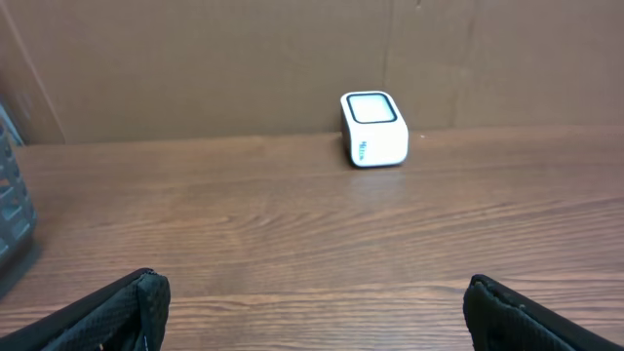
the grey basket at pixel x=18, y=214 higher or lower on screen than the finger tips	higher
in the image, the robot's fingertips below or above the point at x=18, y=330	above
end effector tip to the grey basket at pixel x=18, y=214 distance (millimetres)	364
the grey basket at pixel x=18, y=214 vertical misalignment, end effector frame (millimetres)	99 down
